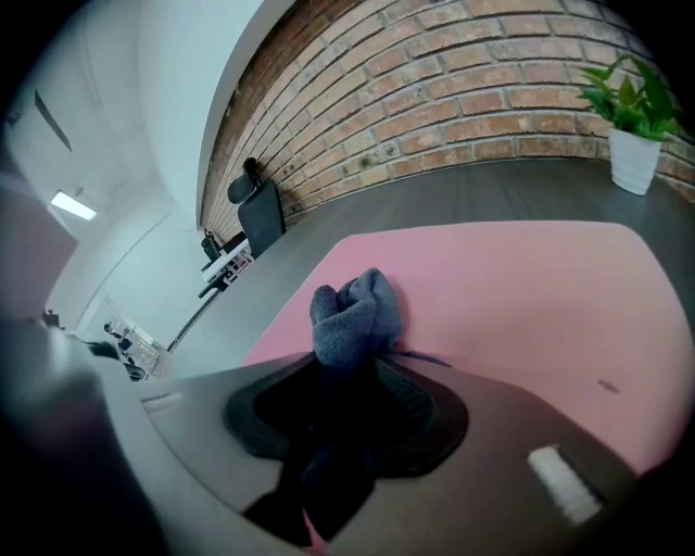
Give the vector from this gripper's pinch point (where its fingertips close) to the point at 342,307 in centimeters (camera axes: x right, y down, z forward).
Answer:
(0.4, -2.6, 0.8)

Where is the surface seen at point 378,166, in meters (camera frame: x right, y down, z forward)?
(0.100, -0.335, 0.473)

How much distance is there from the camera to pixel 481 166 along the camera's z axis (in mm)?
287

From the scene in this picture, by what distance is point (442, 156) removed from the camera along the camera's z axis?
35.5 centimetres

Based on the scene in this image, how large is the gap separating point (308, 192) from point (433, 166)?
53.7 cm

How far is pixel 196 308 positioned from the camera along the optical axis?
2.822 m

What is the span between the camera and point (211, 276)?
1060mm

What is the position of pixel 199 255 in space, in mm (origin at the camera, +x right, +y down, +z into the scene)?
(-3310, -323, 2919)

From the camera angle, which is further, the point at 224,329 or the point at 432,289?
the point at 224,329

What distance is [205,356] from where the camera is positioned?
225 millimetres

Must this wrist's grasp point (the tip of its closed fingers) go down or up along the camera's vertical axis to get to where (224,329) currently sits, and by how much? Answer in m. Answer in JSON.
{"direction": "down", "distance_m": 0.063}

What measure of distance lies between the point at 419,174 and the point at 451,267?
0.406 m

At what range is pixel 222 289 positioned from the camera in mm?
920

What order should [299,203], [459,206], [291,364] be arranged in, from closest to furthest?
[291,364] → [459,206] → [299,203]

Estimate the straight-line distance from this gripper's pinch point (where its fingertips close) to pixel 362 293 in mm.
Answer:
42

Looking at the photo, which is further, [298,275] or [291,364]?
[298,275]

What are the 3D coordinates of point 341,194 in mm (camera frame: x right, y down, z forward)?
(-24, -306, 630)

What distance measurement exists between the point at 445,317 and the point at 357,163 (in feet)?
1.828

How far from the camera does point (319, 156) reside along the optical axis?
21.54 inches

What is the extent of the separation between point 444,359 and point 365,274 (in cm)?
8.8

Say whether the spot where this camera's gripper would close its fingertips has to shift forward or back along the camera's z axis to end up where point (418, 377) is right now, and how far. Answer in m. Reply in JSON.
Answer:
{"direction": "back", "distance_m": 0.043}

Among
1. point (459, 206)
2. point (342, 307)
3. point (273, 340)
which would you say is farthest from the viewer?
point (459, 206)

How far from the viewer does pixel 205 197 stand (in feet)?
4.849

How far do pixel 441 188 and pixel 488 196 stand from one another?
0.106m

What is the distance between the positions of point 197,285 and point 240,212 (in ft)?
11.010

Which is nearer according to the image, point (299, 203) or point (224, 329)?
point (224, 329)

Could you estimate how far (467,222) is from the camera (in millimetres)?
181
